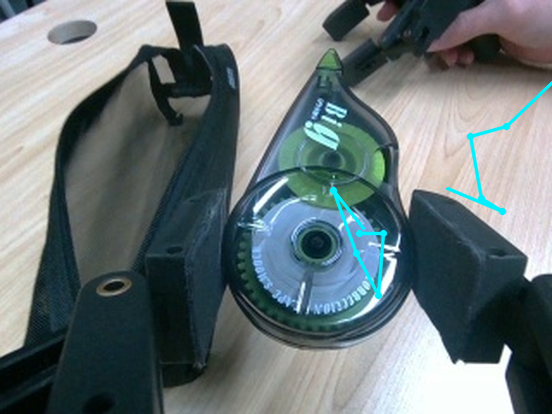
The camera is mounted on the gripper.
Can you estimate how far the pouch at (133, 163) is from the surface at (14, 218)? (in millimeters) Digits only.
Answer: 83
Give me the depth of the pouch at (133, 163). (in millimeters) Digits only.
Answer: 269
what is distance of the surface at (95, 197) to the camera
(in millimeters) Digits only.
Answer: 254
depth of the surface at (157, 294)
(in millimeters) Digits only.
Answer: 72
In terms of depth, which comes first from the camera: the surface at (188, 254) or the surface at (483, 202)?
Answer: surface at (188, 254)
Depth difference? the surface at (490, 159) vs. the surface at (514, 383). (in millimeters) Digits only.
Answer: 194
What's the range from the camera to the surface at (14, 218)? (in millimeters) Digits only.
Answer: 247
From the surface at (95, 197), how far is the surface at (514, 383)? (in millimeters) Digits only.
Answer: 253
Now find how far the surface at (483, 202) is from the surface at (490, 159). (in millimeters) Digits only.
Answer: 42
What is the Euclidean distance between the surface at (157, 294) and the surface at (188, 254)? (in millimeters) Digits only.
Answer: 10
